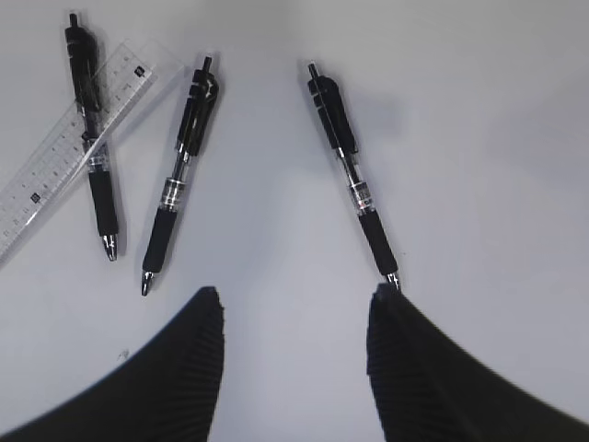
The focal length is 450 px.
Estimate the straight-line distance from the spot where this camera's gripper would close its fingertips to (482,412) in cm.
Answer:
6.3

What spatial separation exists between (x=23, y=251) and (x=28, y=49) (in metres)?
0.124

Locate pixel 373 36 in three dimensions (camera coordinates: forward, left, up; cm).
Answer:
(26.8, -4.5, 9.9)

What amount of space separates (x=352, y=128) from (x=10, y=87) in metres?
0.209

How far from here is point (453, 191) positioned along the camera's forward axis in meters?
0.272

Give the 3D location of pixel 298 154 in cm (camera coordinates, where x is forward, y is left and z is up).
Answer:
(27.4, -0.1, 3.0)

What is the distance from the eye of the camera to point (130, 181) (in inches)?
10.94

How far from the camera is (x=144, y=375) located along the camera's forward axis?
0.252ft

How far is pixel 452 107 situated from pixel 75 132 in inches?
8.81

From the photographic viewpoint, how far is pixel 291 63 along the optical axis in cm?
27.1

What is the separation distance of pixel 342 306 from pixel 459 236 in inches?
3.25

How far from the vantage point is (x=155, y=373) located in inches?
3.05

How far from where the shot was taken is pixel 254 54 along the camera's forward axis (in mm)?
271

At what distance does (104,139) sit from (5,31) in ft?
0.294

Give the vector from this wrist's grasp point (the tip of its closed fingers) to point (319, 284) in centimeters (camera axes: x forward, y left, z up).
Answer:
(15.7, -1.6, -2.5)

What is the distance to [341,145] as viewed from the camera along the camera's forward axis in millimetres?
264

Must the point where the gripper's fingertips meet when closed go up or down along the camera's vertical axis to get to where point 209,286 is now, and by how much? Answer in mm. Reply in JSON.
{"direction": "down", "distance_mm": 24}

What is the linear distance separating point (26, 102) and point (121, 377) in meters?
0.258

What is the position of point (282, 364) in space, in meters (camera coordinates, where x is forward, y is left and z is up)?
(0.282, 0.009, -0.100)

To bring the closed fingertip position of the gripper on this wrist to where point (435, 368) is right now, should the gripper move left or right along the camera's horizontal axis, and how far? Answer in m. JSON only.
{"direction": "right", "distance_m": 0.025}

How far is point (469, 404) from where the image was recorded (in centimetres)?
6.7

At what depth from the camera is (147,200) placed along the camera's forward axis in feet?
0.913
